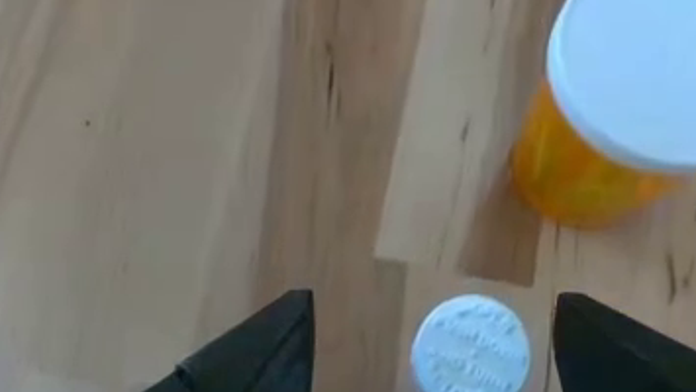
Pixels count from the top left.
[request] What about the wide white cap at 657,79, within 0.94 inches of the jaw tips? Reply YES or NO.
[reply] NO
